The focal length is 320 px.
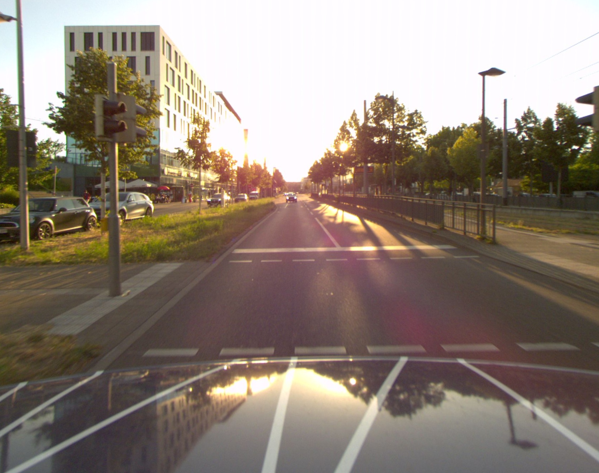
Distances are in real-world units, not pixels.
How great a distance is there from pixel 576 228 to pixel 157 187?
4935cm

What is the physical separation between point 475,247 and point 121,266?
865 cm

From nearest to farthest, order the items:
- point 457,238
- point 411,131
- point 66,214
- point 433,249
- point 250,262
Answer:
point 250,262 < point 433,249 < point 457,238 < point 66,214 < point 411,131

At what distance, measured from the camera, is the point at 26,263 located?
759 cm

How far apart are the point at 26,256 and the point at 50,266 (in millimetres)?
1646

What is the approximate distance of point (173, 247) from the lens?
31.4ft

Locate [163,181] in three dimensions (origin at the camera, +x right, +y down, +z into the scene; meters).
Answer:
(-19.75, -8.17, 46.32)

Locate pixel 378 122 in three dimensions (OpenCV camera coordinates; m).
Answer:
(4.82, -6.98, 19.07)

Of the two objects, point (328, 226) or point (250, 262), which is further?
point (328, 226)

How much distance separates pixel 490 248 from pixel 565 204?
17.9m

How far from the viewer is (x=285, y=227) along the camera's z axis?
48.6ft

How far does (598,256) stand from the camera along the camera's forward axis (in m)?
7.51

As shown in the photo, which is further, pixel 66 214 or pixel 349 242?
pixel 66 214

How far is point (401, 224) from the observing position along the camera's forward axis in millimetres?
13917

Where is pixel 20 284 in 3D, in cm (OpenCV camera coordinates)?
(-525, 88, 620)

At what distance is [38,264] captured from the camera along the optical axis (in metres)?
7.55

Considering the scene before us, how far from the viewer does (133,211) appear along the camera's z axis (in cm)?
1582

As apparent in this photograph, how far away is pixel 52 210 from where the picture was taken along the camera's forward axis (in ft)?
35.5

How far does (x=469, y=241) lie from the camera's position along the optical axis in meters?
9.35

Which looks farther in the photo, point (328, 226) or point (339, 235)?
point (328, 226)

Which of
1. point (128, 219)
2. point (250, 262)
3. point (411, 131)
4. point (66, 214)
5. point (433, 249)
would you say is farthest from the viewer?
point (411, 131)

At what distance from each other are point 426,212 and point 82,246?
11.6 meters

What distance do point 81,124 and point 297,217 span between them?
13228mm
